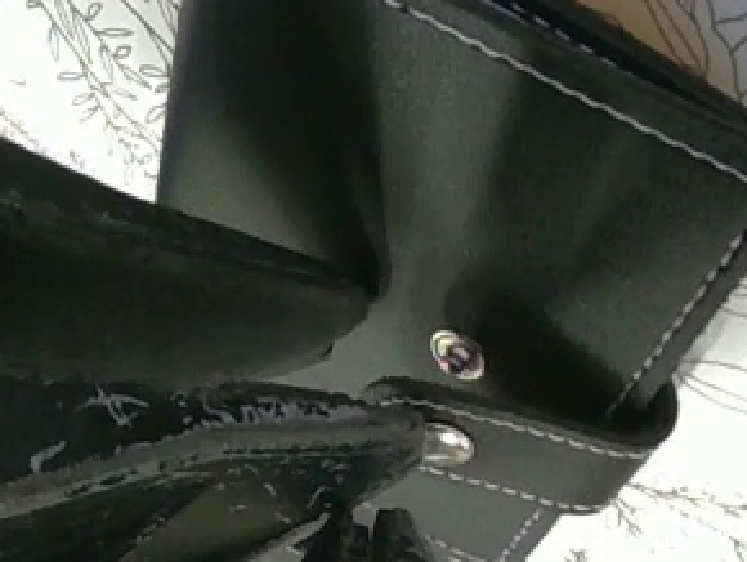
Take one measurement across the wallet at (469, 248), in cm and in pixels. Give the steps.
Actual span ≈ 7.5 cm
Endpoints: (176, 61), (671, 377)
Span in pixels = sqrt((671 - 176)^2 + (377 - 61)^2) = 587 px
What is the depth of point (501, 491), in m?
0.17
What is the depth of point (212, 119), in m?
0.15
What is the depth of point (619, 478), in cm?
15.7
